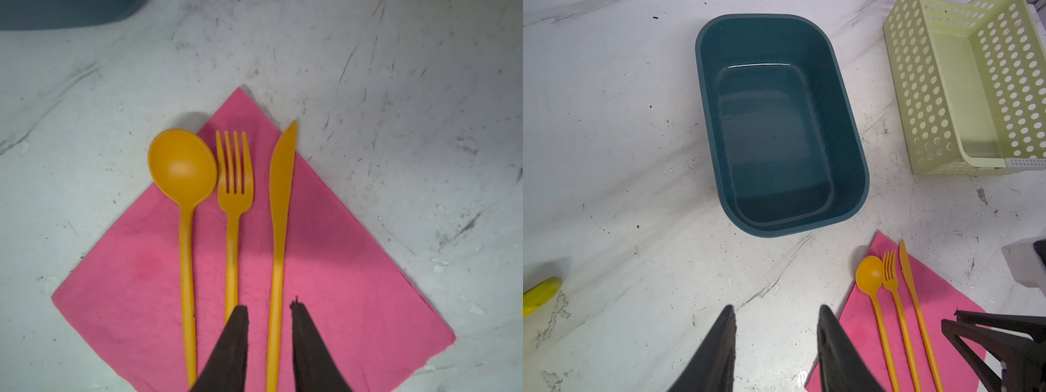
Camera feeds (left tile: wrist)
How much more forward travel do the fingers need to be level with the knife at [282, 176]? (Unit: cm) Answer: 6 centimetres.
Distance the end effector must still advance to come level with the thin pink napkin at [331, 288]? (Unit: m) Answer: 0.04 metres.
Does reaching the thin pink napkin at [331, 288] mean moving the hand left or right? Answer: Right.
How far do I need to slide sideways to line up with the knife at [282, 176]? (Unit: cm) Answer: Right by 1 centimetre.
